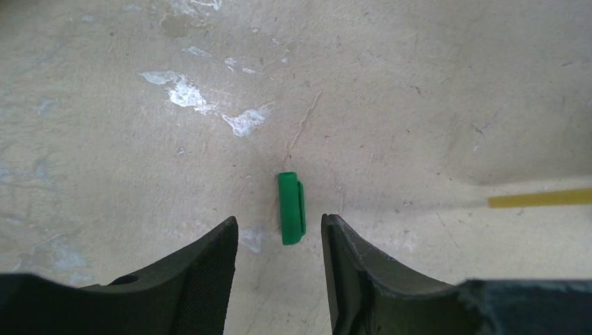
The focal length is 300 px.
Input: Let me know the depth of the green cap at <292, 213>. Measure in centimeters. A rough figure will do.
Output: 18 centimeters from the camera.
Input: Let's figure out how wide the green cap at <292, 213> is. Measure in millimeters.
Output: I'd say 15 millimeters.
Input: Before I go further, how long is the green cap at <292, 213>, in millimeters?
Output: close to 43 millimeters
